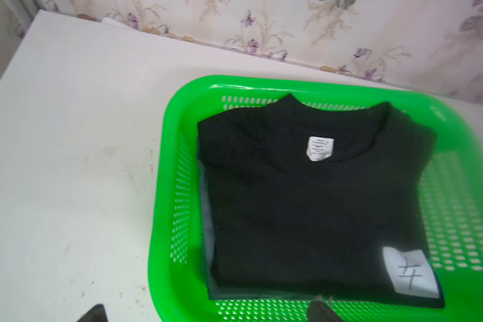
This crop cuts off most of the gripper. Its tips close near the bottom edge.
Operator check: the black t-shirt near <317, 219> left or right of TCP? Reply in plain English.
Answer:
From the hand's current position, the black t-shirt near <317, 219> is to the right.
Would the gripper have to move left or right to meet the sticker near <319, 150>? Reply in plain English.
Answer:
Relative to the gripper, the sticker near <319, 150> is on the right.
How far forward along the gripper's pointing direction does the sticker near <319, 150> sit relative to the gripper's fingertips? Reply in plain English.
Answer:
Counting only the direction the gripper points, the sticker near <319, 150> is ahead of the jaw tips by 21.7 centimetres.
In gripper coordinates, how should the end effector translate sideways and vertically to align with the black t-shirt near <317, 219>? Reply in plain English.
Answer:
In the end effector's frame, pointing the fingers straight at the black t-shirt near <317, 219> calls for a shift of 13.0 centimetres right and 6.4 centimetres down.
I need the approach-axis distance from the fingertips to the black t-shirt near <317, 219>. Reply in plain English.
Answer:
Measured along the approach axis, the fingertips are short of the black t-shirt near <317, 219> by 16.1 centimetres.
